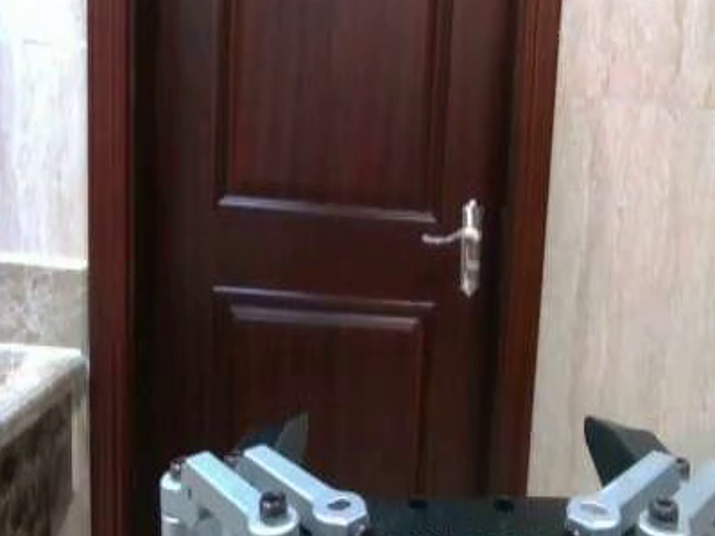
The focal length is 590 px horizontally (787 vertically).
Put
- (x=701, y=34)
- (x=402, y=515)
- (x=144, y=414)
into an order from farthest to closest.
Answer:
(x=144, y=414) > (x=701, y=34) > (x=402, y=515)

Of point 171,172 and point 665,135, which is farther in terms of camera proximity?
point 171,172

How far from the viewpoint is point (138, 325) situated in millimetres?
1128

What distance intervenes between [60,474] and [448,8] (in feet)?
3.16

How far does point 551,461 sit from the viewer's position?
1090 mm

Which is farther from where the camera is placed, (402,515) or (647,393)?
(647,393)

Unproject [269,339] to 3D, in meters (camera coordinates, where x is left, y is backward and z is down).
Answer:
(0.170, -1.191, 0.106)

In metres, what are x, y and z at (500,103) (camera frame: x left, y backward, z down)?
(-0.286, -1.121, -0.245)

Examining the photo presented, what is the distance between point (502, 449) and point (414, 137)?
48.0 cm

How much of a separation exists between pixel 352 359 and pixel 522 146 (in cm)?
46.2

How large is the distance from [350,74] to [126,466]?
68.7 centimetres

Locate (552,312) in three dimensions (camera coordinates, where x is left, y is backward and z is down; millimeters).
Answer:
(-369, -1064, 63)

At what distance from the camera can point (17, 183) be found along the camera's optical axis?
1090 millimetres

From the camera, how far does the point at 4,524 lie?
0.93 m

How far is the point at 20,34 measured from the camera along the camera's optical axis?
107.0 cm

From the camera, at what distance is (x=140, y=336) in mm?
1138

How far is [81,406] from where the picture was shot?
1109 mm

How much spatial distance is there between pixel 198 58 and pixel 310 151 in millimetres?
249

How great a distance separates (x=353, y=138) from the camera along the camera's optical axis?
1.15m

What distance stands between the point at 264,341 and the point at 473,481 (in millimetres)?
479

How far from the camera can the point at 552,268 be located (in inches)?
41.60

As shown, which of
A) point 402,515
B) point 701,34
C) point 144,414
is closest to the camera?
point 402,515
